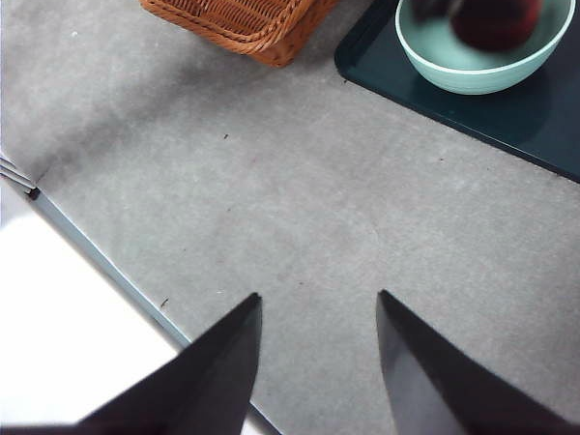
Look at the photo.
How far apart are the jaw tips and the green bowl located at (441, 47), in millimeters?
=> 300 mm
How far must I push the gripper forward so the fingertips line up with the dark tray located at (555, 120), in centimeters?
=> 21.5 cm
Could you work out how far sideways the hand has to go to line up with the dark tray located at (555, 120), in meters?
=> right: 0.173 m
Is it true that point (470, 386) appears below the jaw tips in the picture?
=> yes
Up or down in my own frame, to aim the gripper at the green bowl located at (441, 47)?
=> up
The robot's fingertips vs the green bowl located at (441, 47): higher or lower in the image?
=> lower
